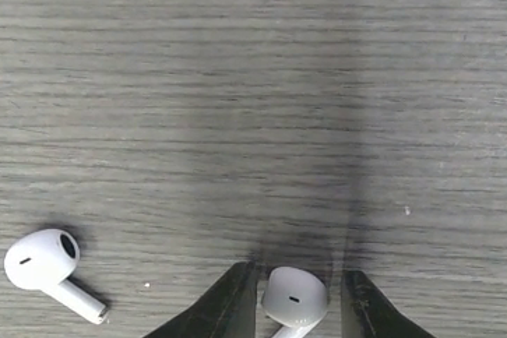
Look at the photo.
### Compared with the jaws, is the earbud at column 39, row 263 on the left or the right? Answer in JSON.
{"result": "left"}

